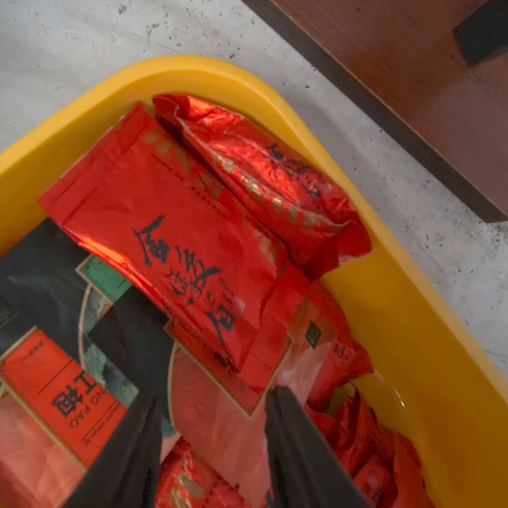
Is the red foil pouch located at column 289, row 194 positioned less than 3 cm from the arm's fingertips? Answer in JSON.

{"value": false}

